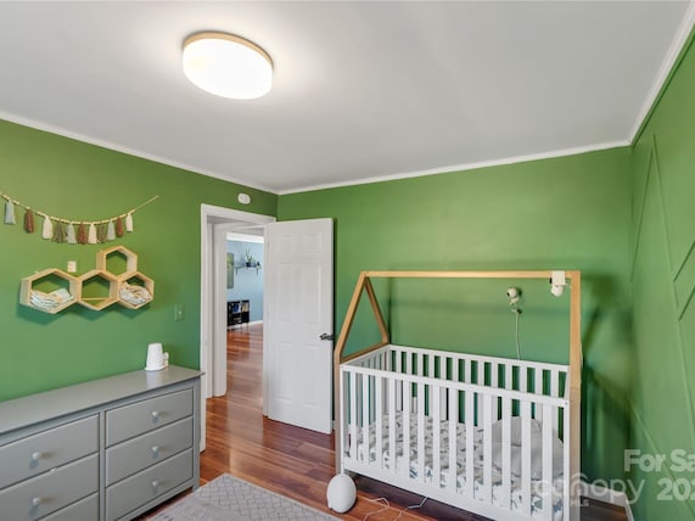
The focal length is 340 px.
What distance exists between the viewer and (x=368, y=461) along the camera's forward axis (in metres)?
2.22

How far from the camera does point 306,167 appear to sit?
9.27 ft

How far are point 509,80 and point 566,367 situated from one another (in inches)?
70.8

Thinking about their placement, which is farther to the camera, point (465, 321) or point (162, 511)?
point (465, 321)

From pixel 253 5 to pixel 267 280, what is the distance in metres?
2.70

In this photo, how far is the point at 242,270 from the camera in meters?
8.90

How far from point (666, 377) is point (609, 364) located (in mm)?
906

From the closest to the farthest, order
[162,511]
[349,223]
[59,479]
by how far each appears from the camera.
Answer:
1. [59,479]
2. [162,511]
3. [349,223]

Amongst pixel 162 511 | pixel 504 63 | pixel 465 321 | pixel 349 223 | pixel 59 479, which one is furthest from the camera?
pixel 349 223

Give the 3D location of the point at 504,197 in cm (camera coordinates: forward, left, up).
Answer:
(255, -120, 48)

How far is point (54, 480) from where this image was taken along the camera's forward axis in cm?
174

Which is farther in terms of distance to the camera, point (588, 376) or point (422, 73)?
point (588, 376)

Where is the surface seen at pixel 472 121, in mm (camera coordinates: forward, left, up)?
(1897, -708, 785)

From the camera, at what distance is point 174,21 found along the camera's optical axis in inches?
45.4

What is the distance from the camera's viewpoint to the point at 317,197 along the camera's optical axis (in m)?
3.48

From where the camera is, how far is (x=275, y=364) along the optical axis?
348cm

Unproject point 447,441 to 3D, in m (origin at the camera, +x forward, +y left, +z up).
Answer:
(2.25, -0.67, -1.21)

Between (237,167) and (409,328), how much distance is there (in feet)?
6.49

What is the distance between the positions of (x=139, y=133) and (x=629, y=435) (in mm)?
3558

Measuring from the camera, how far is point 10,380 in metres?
1.94

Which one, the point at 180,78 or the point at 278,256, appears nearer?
the point at 180,78

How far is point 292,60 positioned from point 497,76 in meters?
0.86

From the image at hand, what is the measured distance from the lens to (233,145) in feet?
7.70
